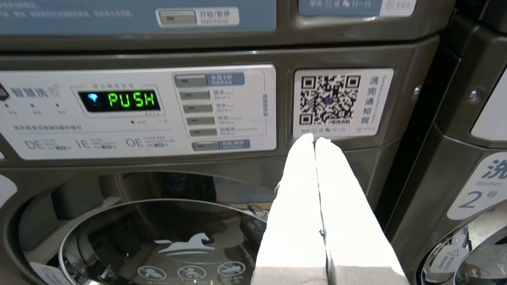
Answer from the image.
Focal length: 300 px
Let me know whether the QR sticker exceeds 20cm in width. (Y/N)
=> N
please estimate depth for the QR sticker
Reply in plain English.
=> That's 31.3cm.
